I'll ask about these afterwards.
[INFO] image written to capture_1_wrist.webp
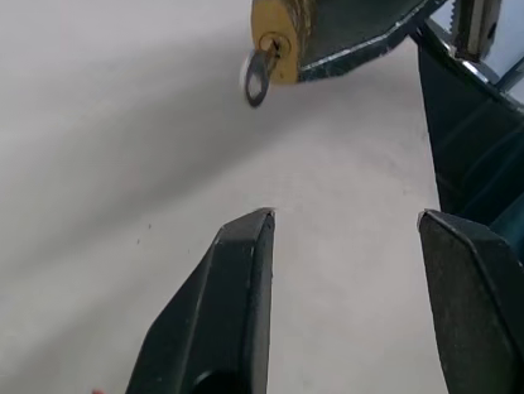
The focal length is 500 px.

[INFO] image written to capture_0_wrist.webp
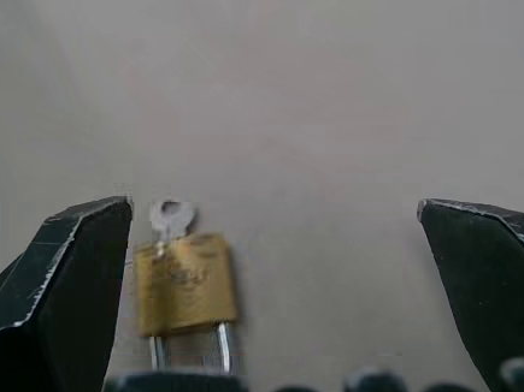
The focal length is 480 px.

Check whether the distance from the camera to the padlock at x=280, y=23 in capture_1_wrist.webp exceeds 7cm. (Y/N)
Y

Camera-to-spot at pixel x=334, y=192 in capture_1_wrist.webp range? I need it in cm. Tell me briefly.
Depth: 28.0cm.

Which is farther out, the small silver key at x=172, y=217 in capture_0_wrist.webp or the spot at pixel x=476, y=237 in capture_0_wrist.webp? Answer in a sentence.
My answer is the small silver key at x=172, y=217 in capture_0_wrist.webp.

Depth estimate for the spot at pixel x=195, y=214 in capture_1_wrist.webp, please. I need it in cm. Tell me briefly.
Roughly 22.9cm.

